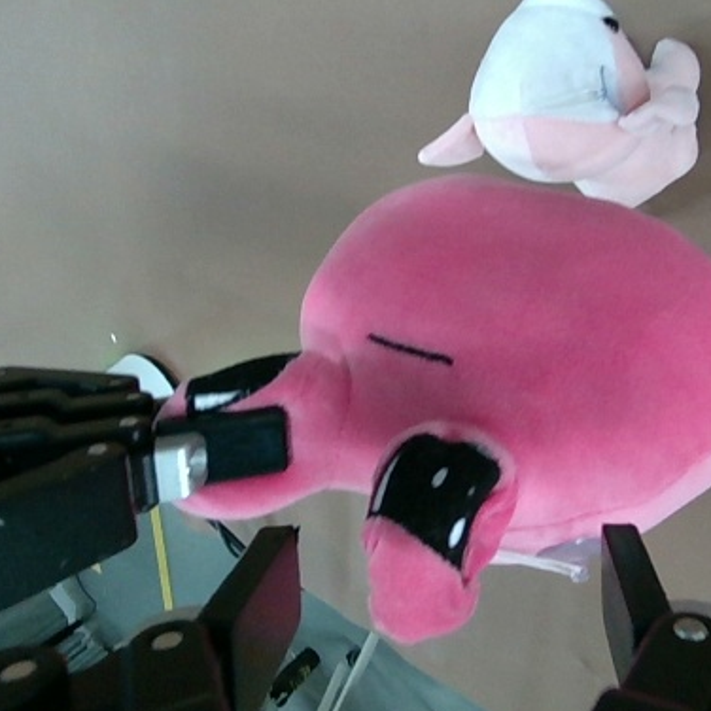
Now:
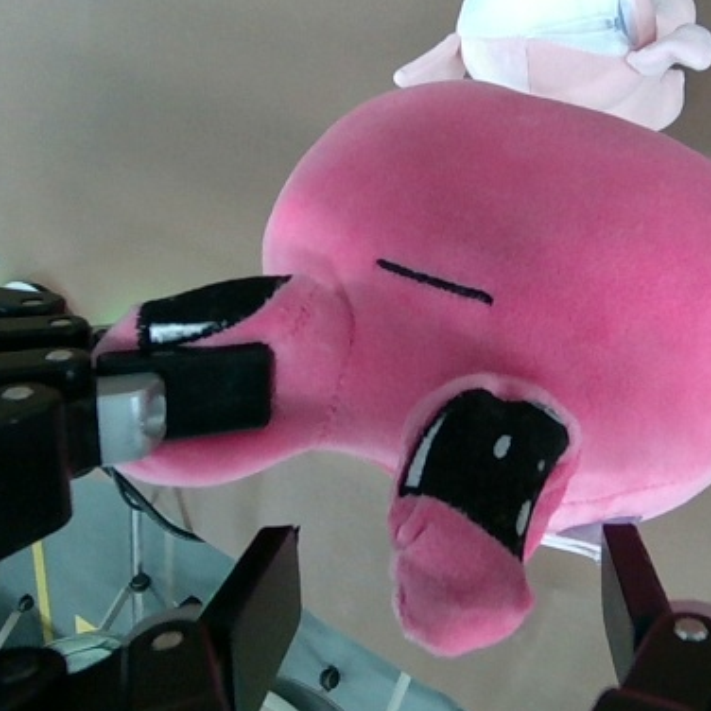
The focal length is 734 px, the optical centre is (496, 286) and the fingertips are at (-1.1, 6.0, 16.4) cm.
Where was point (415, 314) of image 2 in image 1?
[395, 377]
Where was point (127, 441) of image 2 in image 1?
[177, 484]
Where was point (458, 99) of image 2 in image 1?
[436, 195]
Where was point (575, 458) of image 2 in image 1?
[513, 486]
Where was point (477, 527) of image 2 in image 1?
[414, 538]
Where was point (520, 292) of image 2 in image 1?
[474, 354]
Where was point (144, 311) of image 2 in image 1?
[191, 385]
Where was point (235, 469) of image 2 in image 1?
[264, 505]
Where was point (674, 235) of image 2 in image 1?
[607, 297]
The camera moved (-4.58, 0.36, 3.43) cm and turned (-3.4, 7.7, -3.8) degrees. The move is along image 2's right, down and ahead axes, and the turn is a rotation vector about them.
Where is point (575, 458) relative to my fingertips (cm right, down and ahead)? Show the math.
Same point in image 1: (513, 486)
Lens distortion: small
With the camera's turn undone = (513, 486) rotated by (3.4, -7.7, 3.8) degrees = (403, 439)
Parallax in x = 403 - 575 = -172 px
Pixels from centre = 403 - 496 = -93 px
Depth = (focal length * move right - pixels from centre * move ahead) / parallax = (734 * (-4.58) - (-93) * 3.43) / (-172) = (-3361.72 - (-318.99)) / (-172) = -3042.73 / (-172) = 17.7 cm
Right of the camera = (x - centre x) * depth / focal length = (575 - 496) * 17.7 / 734 = 1.9 cm
Down from the camera = (y - centre y) * depth / focal length = (458 - 286) * 17.7 / 734 = 4.1 cm
Offset = (right, down, depth) - fingertips = (1.9, 4.1, 17.7) - (-1.1, 6.0, 16.4) = (3.0, -1.9, 1.3) cm
Between the fingers? maybe
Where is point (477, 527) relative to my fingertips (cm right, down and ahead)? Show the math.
Same point in image 1: (414, 538)
Lens distortion: small
With the camera's turn undone = (414, 538) rotated by (3.4, -7.7, 3.8) degrees = (299, 487)
Parallax in x = 299 - 477 = -178 px
Pixels from centre = 299 - 496 = -197 px
Depth = (focal length * move right - pixels from centre * move ahead) / parallax = (734 * (-4.58) - (-197) * 3.43) / (-178) = (-3361.72 - (-675.71)) / (-178) = -2686.01 / (-178) = 15.1 cm
Right of the camera = (x - centre x) * depth / focal length = (477 - 496) * 15.1 / 734 = -0.4 cm
Down from the camera = (y - centre y) * depth / focal length = (527 - 286) * 15.1 / 734 = 5.0 cm
Offset = (right, down, depth) - fingertips = (-0.4, 5.0, 15.1) - (-1.1, 6.0, 16.4) = (0.7, -1.0, -1.3) cm
Between the fingers? maybe
